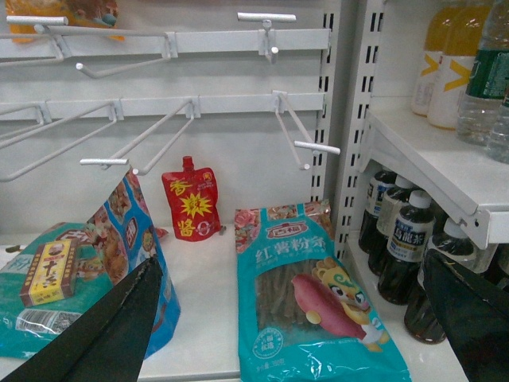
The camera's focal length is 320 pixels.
What lateral correction lines the TCP up with the teal noodle bag at [310, 326] in cm?
right: 5.8 centimetres
Looking down the gripper's axis, how far ahead of the tips is the teal noodle bag at [310, 326] in cm?
19.8 centimetres
Work out whether, in its camera frame, the gripper shifts up or down to point straight at the teal noodle bag at [310, 326].
down
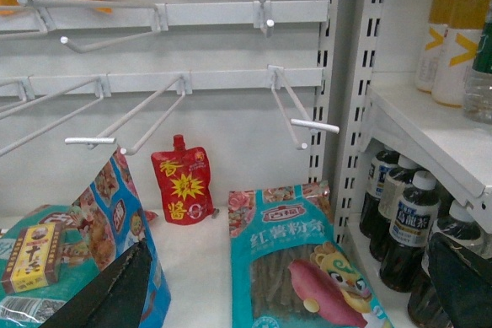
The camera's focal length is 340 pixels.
What lateral correction lines the TCP up with the teal noodle bag at [308, 314] in cm?
right: 5.8 centimetres
Looking down the gripper's axis, how far ahead of the tips is the teal noodle bag at [308, 314] in cm?
19.8 centimetres
Work out whether, in its camera frame, the gripper shifts up or down to point straight at the teal noodle bag at [308, 314].
down
